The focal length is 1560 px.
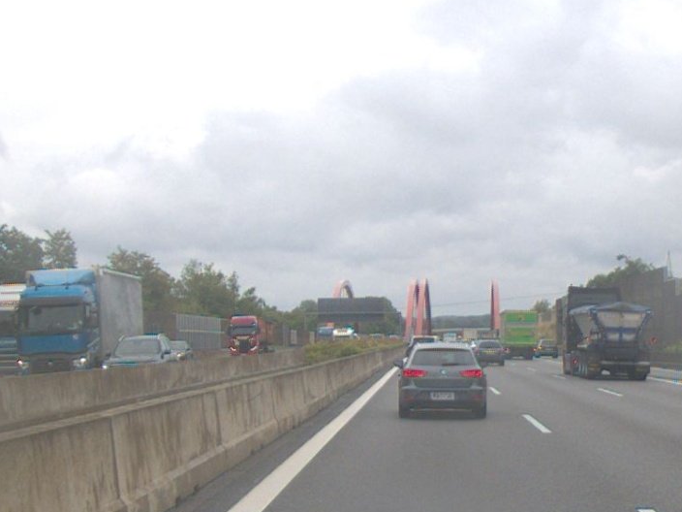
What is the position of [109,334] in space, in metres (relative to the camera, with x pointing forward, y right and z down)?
(57.04, -8.29, 2.71)

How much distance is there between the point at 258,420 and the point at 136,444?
8.53 meters

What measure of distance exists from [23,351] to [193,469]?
50.8 meters

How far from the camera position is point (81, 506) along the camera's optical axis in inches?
419

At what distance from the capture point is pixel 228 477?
668 inches

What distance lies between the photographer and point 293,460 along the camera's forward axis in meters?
19.4

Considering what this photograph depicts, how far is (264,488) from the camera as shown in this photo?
15.6 m

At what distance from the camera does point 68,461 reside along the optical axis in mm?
10455

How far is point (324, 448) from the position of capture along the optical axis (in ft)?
70.0

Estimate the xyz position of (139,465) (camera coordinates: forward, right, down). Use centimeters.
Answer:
(1271, -162, 162)

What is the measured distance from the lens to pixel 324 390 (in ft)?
111

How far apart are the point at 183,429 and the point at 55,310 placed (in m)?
42.5

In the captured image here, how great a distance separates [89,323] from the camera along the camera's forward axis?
2170 inches

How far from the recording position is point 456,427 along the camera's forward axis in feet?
87.3

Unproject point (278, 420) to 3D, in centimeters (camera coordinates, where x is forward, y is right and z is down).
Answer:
(2356, -94, 236)
